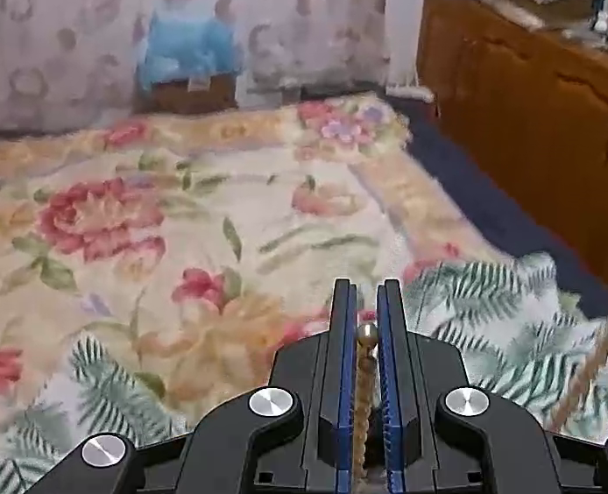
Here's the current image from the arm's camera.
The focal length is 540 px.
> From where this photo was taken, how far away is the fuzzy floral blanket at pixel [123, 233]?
It's roughly 99 centimetres from the lens.
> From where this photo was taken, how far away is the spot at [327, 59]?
It's roughly 205 centimetres from the lens.
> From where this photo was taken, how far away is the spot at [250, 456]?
It's roughly 8 centimetres from the lens.
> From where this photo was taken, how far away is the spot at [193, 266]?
It's roughly 92 centimetres from the lens.
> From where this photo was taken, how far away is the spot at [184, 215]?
It's roughly 105 centimetres from the lens.
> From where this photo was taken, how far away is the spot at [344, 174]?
It's roughly 119 centimetres from the lens.
